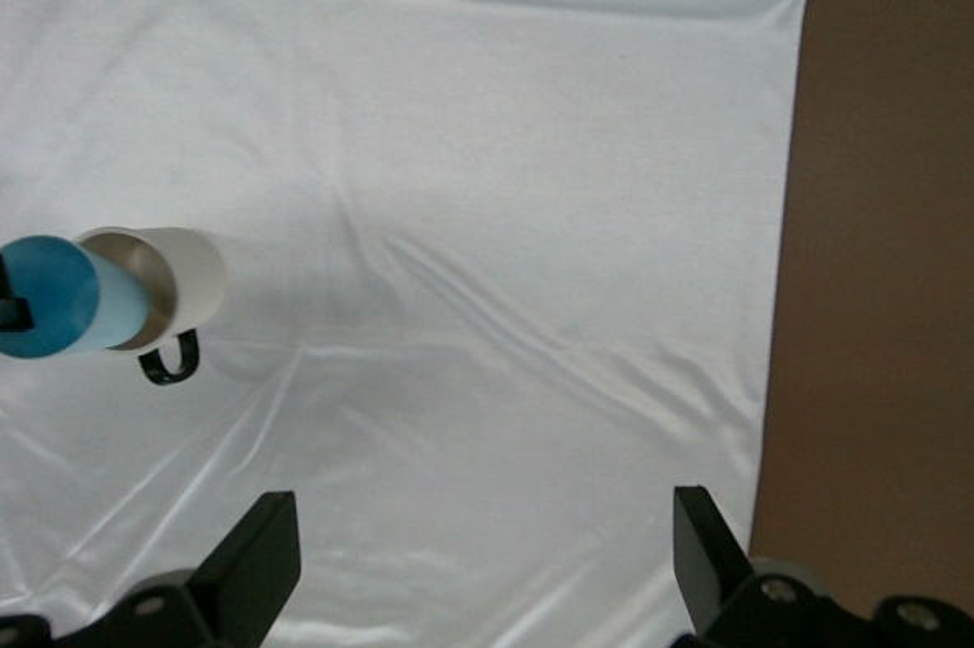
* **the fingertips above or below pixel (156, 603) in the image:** above
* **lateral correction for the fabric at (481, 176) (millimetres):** 25 left
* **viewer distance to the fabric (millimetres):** 503
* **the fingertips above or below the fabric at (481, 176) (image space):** below
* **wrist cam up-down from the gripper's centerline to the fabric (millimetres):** 90 up
